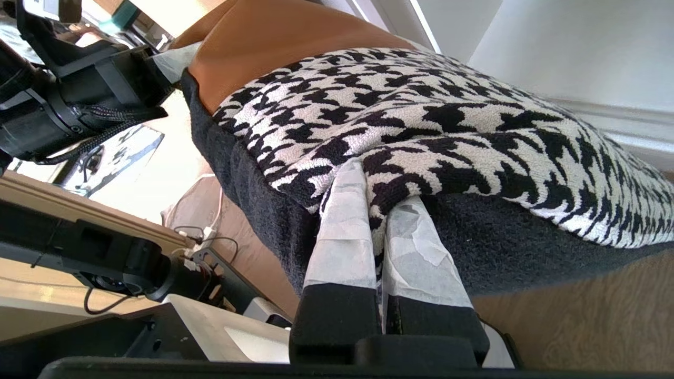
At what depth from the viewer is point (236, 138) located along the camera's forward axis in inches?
7.94

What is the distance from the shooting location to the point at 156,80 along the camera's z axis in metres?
0.29

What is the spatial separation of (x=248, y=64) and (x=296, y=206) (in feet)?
0.47

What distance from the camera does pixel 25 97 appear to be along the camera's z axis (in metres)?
0.27

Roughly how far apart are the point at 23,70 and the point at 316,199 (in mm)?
281

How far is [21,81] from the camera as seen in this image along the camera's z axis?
266mm

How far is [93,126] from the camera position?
0.29m

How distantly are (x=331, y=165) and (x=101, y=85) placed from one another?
0.24 meters

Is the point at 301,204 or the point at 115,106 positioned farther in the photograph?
the point at 115,106

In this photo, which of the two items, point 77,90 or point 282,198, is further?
point 77,90

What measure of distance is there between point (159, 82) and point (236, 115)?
129mm

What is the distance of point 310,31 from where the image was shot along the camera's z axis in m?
0.27

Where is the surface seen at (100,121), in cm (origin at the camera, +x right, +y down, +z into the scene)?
(-20.7, -6.0, 29.2)

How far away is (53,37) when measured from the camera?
273 millimetres

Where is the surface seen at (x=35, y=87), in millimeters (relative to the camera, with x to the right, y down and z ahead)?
(-245, -84, 272)

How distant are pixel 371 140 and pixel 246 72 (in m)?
0.14

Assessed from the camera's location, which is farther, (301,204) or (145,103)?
(145,103)

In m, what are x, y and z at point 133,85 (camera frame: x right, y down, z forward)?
(-0.170, -0.088, 0.280)

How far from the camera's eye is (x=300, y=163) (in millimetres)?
159

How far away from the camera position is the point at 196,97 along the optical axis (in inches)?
9.71

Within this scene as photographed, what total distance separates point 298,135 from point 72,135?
0.24 meters
